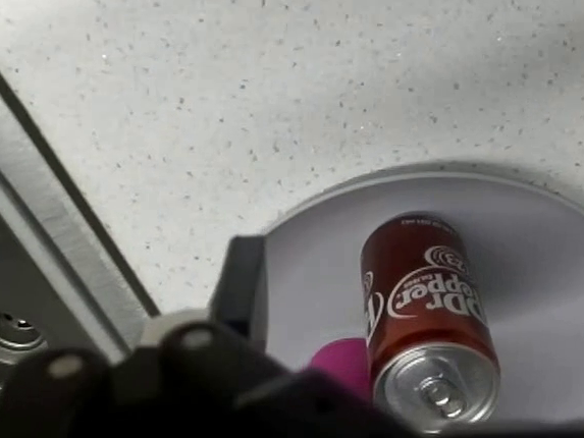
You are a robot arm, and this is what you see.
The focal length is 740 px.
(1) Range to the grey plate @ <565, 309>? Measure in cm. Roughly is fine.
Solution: 42 cm
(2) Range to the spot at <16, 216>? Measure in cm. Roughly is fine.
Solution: 41 cm
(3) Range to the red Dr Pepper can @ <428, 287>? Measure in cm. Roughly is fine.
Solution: 34 cm
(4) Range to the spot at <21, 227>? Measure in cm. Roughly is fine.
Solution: 41 cm
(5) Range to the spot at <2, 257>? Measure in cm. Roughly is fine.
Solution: 59 cm
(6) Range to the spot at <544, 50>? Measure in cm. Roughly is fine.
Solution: 34 cm
